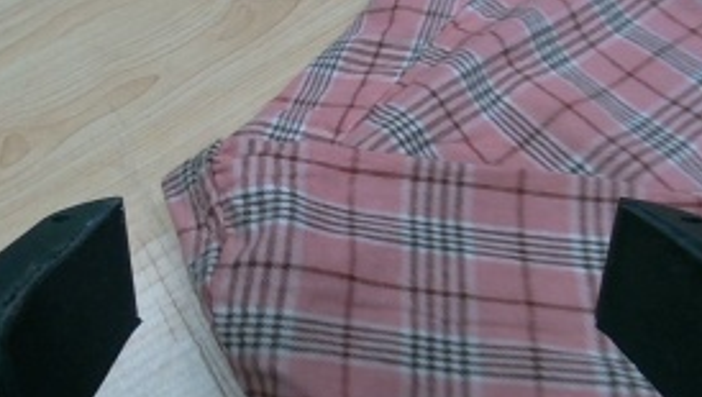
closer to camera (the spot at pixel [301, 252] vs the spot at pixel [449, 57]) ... spot at pixel [301, 252]
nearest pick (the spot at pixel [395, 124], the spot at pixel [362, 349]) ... spot at pixel [362, 349]
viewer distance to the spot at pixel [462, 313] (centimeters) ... 14
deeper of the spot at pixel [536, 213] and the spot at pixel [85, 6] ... spot at pixel [85, 6]
